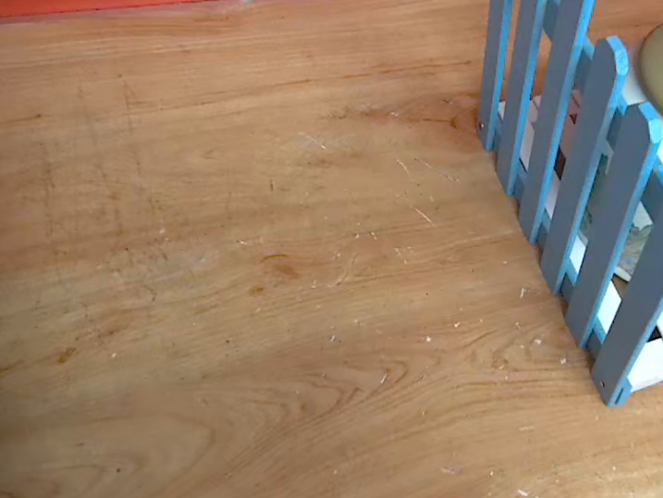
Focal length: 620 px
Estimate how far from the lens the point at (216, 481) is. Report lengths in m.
About 0.324 m.
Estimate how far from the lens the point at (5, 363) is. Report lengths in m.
About 0.370 m.
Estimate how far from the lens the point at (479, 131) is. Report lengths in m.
About 0.431 m.
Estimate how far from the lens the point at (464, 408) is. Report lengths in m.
About 0.327 m.
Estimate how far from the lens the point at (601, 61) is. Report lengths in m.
About 0.236 m.
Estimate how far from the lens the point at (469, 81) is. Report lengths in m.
About 0.465 m.
